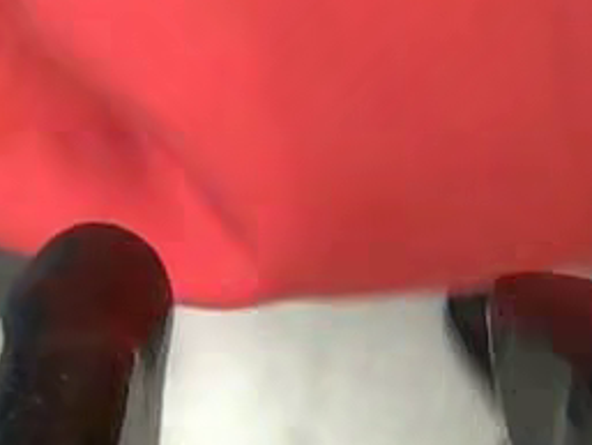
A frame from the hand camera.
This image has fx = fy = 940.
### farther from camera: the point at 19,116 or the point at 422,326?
point at 422,326

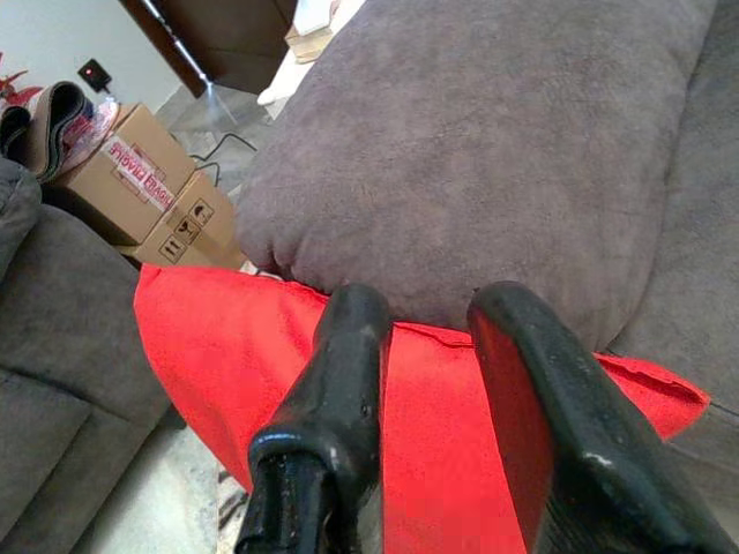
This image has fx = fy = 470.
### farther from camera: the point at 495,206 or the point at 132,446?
point at 132,446

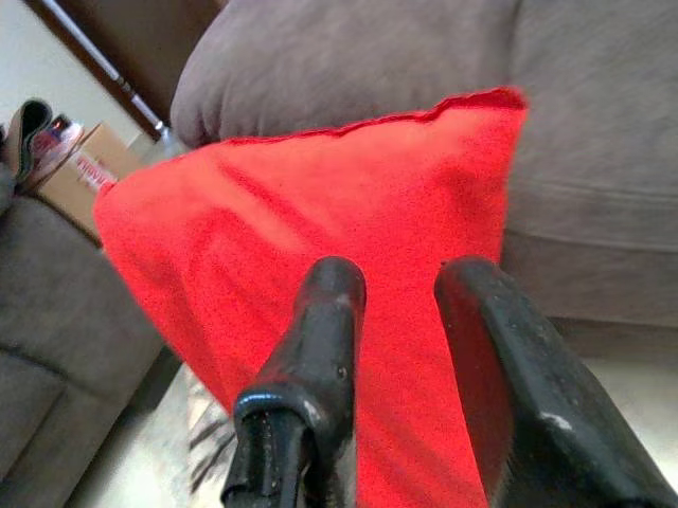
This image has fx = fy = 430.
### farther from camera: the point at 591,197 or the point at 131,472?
point at 131,472

